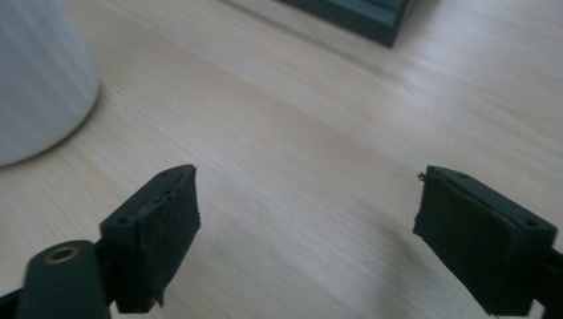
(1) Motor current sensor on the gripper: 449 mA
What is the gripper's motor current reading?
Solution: 449 mA
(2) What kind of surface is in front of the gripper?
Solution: It is a light, pale surface with a wood-grain look.
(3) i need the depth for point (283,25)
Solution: 184 millimetres.
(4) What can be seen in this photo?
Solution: Two dark gripper fingers, part of a rounded grey-white object, and part of a dark object with straight edges are in view.
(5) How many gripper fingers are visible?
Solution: Two fingers
